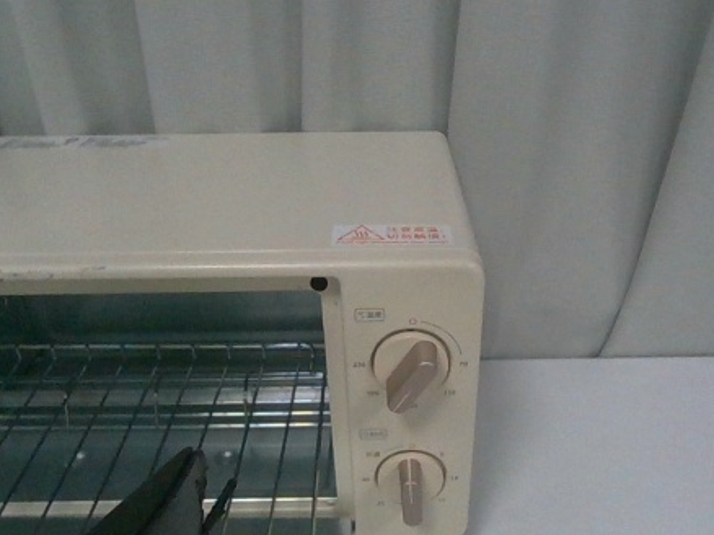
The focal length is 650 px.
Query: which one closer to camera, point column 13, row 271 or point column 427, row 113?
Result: Point column 13, row 271.
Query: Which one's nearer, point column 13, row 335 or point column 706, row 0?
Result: Point column 706, row 0.
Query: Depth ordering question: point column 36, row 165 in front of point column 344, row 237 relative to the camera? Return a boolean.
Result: False
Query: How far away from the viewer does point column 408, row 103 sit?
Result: ~0.444 m.
